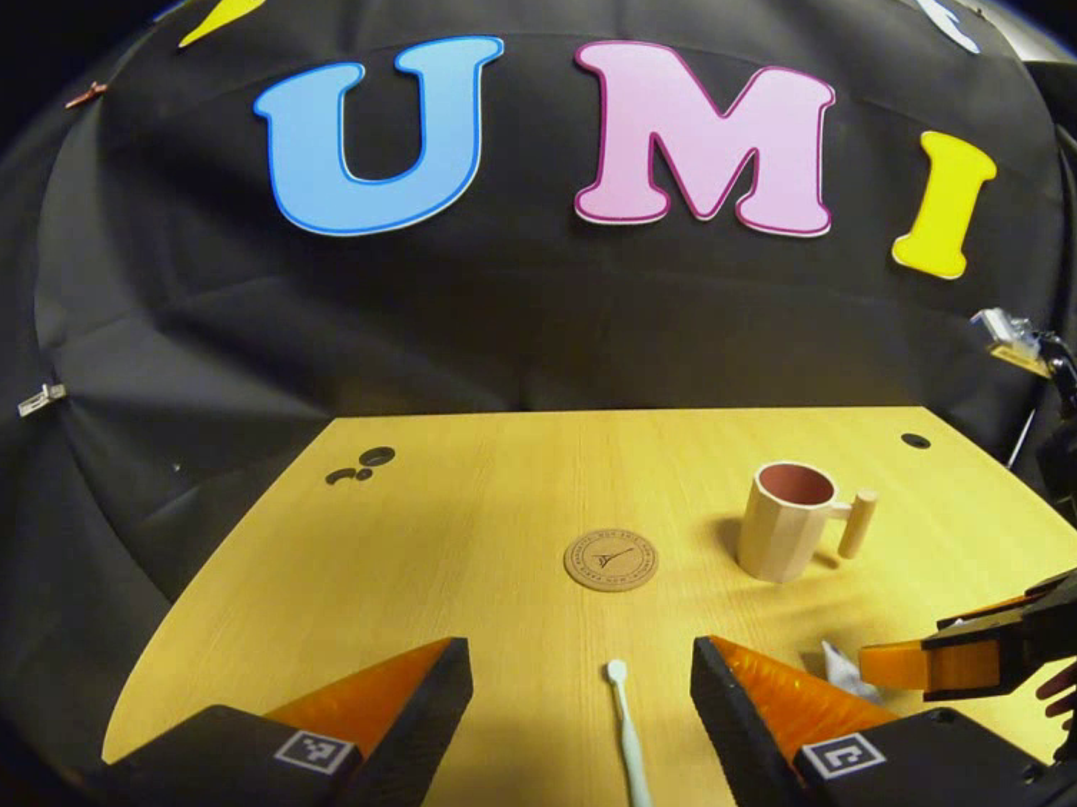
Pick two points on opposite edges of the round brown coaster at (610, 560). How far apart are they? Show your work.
Real size ≈ 9.0 cm
Opposite edges: (564, 560), (658, 560)
Size in the image = 658 - 564 = 94 px
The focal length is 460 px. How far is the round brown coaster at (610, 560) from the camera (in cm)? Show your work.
Depth = focal length * real size / size in the image = 460 * 9.0 / 94 = 44.0 cm
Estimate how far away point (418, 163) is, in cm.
42.5
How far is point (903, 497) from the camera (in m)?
0.505
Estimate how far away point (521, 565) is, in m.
0.417
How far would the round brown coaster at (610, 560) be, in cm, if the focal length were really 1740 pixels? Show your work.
Depth = focal length * real size / size in the image = 1740 * 9.0 / 94 = 166.6 cm
